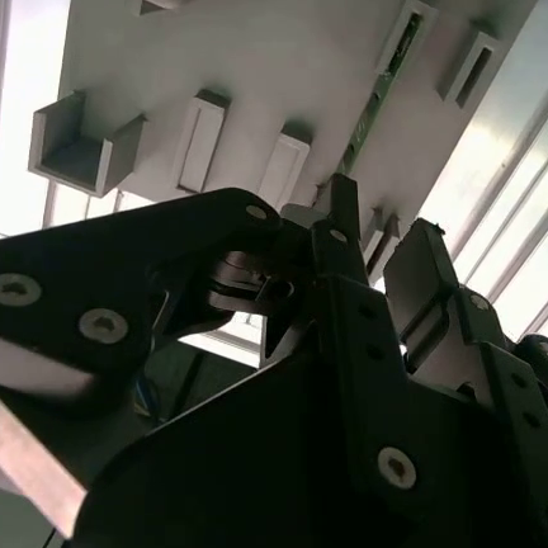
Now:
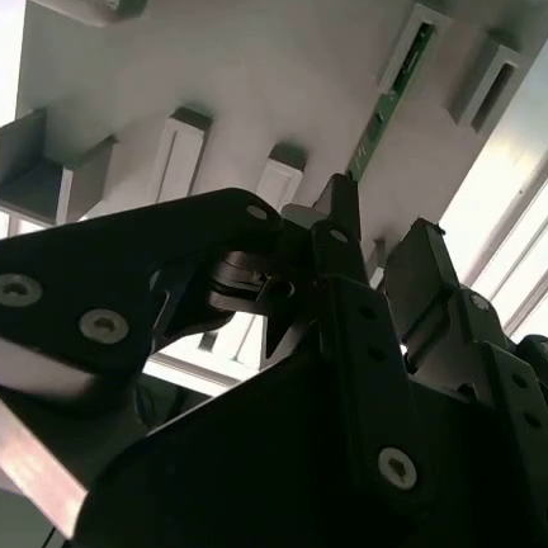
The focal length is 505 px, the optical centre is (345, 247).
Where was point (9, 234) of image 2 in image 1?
[47, 205]
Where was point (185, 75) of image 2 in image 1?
[208, 60]
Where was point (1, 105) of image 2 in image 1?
[45, 88]
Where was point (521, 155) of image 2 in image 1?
[503, 131]
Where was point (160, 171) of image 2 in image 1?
[185, 144]
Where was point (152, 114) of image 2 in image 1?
[179, 95]
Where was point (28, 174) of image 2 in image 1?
[69, 147]
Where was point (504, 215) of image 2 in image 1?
[488, 185]
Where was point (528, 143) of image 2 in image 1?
[508, 121]
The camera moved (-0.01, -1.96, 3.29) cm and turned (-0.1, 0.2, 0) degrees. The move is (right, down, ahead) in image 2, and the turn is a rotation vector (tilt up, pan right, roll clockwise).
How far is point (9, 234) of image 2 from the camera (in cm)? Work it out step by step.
In image 1: (47, 205)
Lens distortion: small
Corrected for the turn = (47, 205) rotated by (0.1, -0.2, 0) degrees = (45, 204)
Disparity in x = 45 - 9 = 36 px
Pixels from centre = 45 - 345 = -300 px
Depth = (focal length × move right - pixels from centre × move ahead) / disparity = (505 × (-0.01) - (-300) × 3.29) / 36 = (-5.05 - (-987)) / 36 = 981.95 / 36 = 27.3 cm
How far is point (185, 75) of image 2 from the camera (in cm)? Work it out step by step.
In image 1: (208, 60)
Lens distortion: small
Corrected for the turn = (208, 60) rotated by (0.1, -0.2, 0) degrees = (206, 59)
Disparity in x = 206 - 185 = 21 px
Pixels from centre = 206 - 345 = -139 px
Depth = (focal length × move right - pixels from centre × move ahead) / disparity = (505 × (-0.01) - (-139) × 3.29) / 21 = (-5.05 - (-457.31)) / 21 = 452.26 / 21 = 21.5 cm
